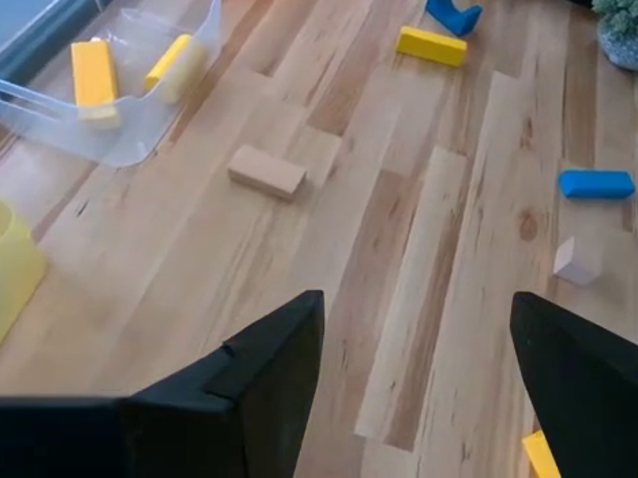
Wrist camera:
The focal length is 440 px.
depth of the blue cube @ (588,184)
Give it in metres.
0.446
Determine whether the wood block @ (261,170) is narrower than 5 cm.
yes
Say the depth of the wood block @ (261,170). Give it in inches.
14.9
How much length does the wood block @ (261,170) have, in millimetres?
62
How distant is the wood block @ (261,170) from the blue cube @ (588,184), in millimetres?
319
